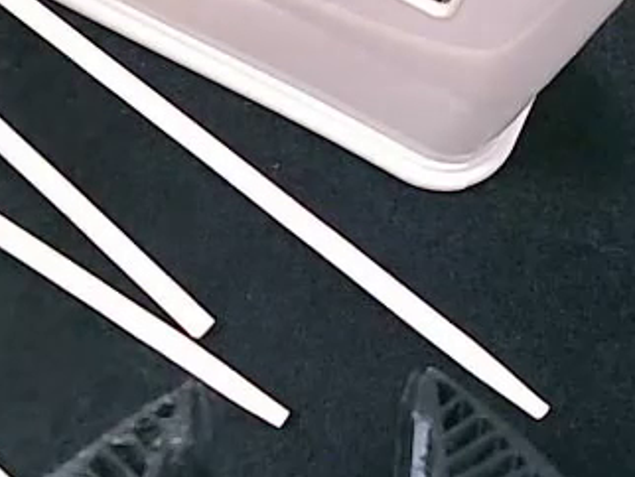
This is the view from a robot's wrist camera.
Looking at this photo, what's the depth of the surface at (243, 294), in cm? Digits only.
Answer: 18.6
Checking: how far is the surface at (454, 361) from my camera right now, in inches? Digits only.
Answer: 7.3
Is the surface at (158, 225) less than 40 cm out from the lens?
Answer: yep
